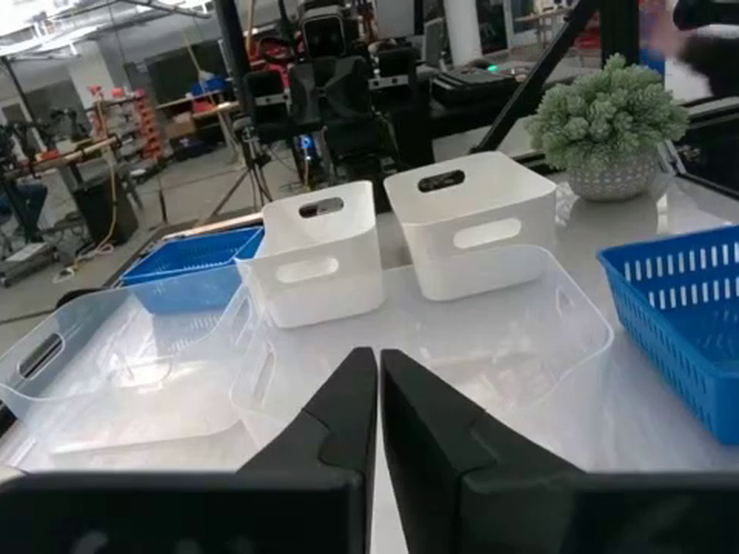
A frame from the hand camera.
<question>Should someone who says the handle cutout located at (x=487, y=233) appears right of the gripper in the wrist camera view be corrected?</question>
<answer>no</answer>
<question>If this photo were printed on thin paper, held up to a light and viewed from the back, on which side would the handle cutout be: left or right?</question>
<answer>left</answer>
